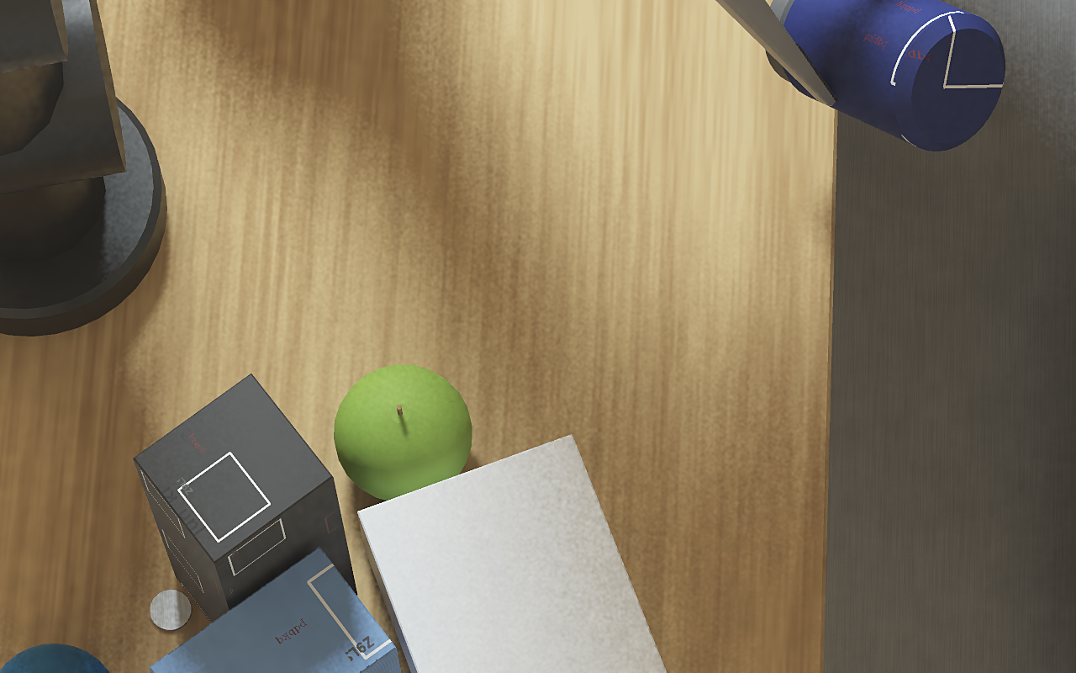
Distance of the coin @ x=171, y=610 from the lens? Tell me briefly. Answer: It's about 1.99 m away.
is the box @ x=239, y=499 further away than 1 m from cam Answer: Yep
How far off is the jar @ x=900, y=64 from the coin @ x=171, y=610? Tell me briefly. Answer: Around 0.46 m.
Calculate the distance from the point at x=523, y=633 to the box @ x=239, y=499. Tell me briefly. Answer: approx 0.19 m
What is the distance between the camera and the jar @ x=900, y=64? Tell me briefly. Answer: It's 1.92 m away.
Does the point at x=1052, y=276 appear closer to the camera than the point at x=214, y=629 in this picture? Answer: Nope
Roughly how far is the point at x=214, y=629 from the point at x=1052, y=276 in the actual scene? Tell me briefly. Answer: Somewhere around 1.22 m.
